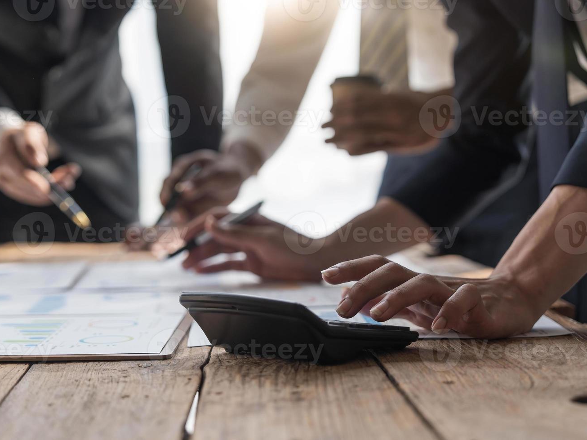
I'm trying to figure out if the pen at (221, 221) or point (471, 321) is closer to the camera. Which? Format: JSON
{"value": "point (471, 321)"}
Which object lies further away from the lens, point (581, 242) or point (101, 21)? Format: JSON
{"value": "point (101, 21)"}
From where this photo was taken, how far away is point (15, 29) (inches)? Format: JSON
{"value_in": 46.4}
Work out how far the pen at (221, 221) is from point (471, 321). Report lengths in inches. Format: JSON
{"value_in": 15.4}
